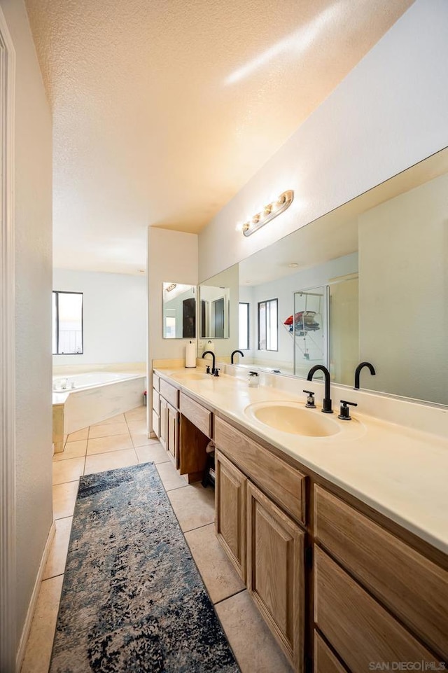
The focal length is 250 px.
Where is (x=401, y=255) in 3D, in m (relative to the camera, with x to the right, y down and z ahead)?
(0.76, -0.35, 1.06)

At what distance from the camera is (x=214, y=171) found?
1.96 meters

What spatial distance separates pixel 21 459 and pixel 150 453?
5.91 ft

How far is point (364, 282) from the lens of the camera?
1.20m

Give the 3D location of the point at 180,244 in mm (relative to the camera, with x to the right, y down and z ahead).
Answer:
(-541, -1161, 3092)

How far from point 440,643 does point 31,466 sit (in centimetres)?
144

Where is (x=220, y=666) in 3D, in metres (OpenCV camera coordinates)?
(-0.01, 1.23, 0.92)

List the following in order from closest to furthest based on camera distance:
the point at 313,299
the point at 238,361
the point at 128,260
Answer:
the point at 313,299
the point at 238,361
the point at 128,260

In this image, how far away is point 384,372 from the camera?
1.13 m

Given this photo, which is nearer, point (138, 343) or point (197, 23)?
point (197, 23)

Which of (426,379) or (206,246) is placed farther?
(206,246)

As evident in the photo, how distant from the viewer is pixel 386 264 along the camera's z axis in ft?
3.66

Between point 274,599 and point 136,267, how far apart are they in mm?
4731

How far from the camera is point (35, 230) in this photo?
3.85ft

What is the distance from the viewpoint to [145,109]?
56.1 inches

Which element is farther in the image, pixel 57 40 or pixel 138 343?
pixel 138 343

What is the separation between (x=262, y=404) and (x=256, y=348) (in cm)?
70

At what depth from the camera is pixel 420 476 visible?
0.67 metres

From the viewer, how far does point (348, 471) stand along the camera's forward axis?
0.68 meters

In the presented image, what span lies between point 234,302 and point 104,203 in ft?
5.35

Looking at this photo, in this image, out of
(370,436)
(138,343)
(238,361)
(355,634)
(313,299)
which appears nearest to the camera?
(355,634)

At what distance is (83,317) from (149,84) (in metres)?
4.27

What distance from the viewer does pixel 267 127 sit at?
1.53 m
